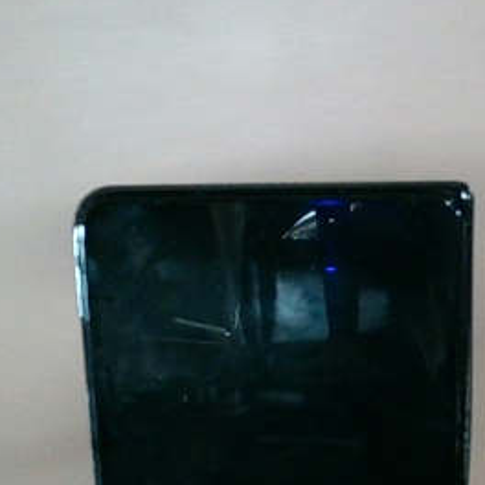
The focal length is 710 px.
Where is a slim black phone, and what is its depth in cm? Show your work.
Pixel: (276, 329)
Endpoints: (94, 446), (467, 446)
Apparent span = 467 - 94 = 373 px
True span ≈ 6.8 cm
Depth = focal length * true span / apparent span = 710 * 6.8 / 373 = 12.9 cm
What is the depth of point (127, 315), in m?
0.126
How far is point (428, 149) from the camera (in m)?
0.281
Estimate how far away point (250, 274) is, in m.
0.124
